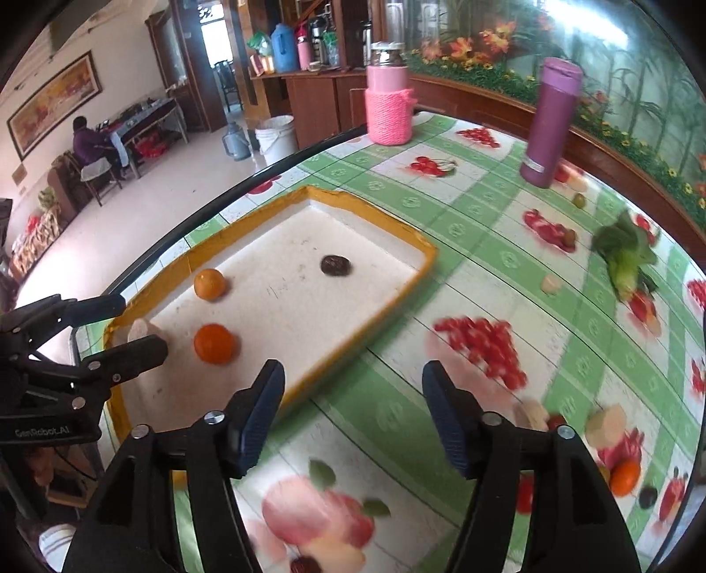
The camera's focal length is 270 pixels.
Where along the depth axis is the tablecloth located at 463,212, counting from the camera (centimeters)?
Around 30.0 centimeters
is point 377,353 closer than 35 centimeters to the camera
Yes
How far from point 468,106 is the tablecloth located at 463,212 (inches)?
Around 39.8 inches
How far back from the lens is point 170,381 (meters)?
Around 0.200 meters
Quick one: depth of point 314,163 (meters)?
Around 0.389 meters
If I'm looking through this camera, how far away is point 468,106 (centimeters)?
Around 89.6 centimeters
